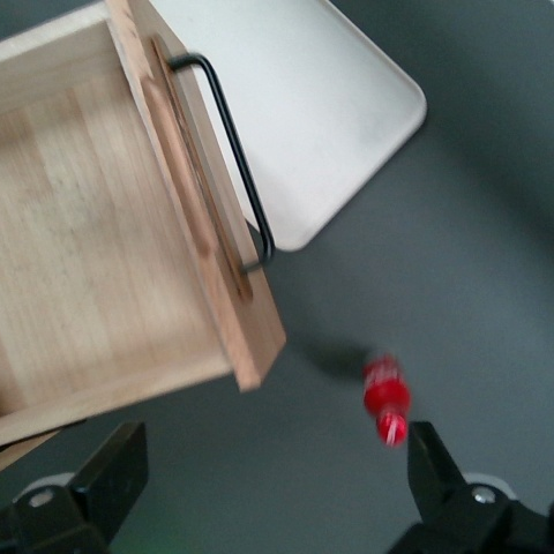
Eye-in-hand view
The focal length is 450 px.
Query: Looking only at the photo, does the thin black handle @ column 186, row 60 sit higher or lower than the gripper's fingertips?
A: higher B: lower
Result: A: higher
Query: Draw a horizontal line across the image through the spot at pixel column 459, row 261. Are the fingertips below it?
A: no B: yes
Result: B: yes
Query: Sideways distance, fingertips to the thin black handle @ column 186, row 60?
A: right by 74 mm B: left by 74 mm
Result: B: left by 74 mm
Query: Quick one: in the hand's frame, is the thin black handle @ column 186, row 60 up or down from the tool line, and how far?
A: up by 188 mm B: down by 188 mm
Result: A: up by 188 mm
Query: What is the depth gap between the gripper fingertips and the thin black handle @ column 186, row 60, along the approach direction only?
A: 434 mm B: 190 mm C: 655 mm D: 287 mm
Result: B: 190 mm
